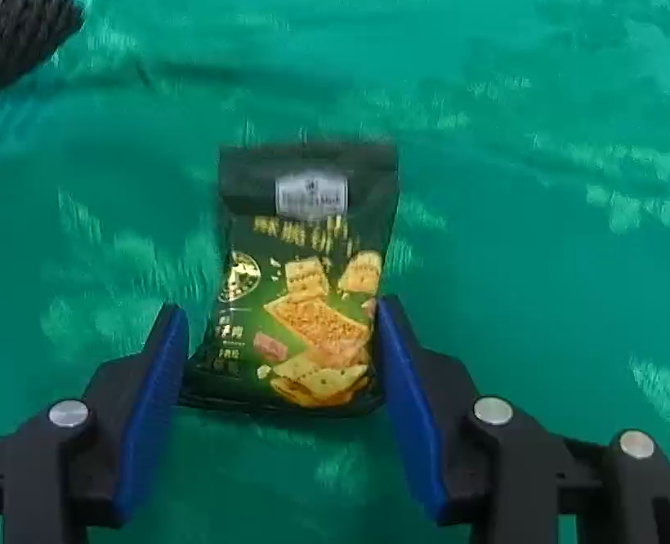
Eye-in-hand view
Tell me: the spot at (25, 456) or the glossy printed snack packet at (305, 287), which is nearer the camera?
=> the spot at (25, 456)
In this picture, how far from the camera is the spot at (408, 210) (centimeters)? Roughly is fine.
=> 15 cm
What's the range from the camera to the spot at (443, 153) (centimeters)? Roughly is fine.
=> 16 cm
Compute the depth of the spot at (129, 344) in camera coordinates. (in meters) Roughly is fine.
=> 0.14 m
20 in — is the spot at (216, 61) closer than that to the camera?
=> yes
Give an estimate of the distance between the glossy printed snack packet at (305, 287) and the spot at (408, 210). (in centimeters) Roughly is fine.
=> 5 cm
